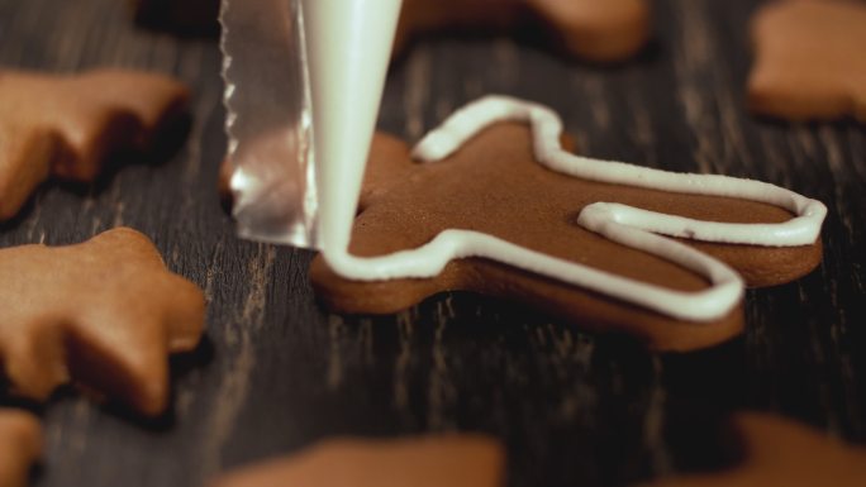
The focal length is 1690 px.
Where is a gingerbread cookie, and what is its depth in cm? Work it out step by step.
Pixel: (565, 233)
Endpoints: (360, 214), (819, 256)
Size in the image = √((819 - 360)² + (256 - 214)²) = 461 px
Real size ≈ 7.2 cm
Depth = focal length · real size / size in the image = 1690 · 7.2 / 461 = 26.4 cm
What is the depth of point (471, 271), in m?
0.26
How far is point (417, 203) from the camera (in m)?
0.27
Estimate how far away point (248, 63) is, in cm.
26.6
